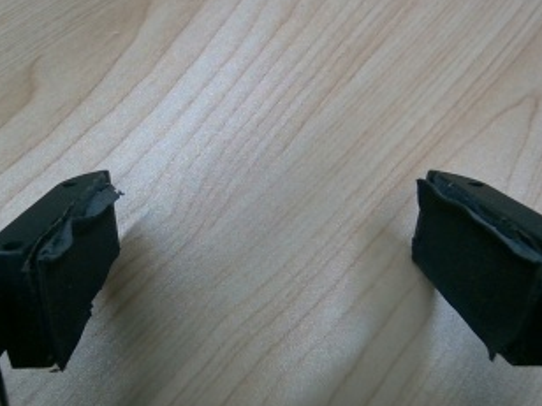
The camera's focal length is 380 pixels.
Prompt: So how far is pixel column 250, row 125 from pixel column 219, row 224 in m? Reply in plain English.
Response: Roughly 0.034 m in a straight line.

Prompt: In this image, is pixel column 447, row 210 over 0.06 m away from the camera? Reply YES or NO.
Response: YES.

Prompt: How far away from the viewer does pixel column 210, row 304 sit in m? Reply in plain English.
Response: Roughly 0.094 m from the viewpoint.

